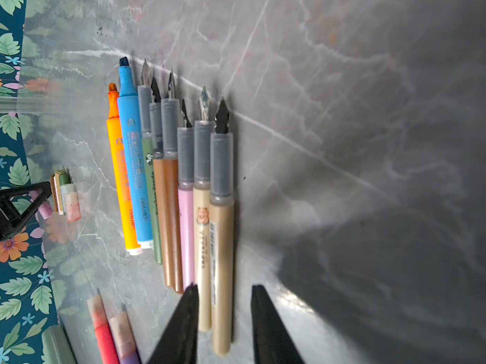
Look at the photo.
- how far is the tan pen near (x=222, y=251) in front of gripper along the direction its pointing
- 0.020 metres
